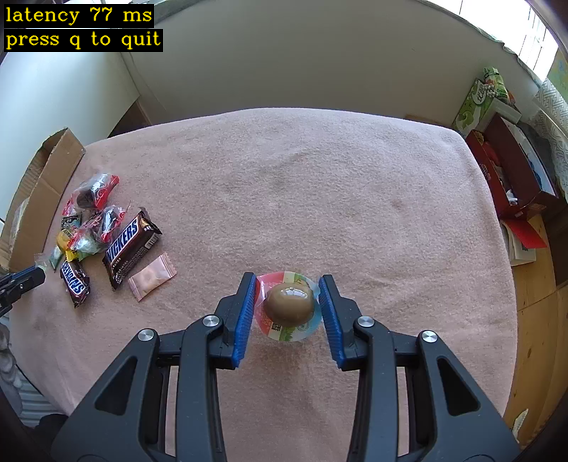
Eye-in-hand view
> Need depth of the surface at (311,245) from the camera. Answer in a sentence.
I'd estimate 159 millimetres.
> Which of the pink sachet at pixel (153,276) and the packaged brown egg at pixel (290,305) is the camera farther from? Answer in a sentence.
The pink sachet is further away.
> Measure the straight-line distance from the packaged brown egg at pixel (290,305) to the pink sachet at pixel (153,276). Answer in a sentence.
I get 119 millimetres.
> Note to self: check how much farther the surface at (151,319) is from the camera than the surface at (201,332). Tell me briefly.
Close to 71 millimetres.
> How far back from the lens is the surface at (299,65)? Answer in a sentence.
It's roughly 501 millimetres from the lens.
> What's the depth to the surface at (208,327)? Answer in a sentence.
The surface at (208,327) sits about 70 millimetres away.
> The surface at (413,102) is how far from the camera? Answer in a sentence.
I'd estimate 552 millimetres.
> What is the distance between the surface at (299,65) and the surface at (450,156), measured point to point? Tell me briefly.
Around 508 millimetres.
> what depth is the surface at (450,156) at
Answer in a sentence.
That's 191 millimetres.
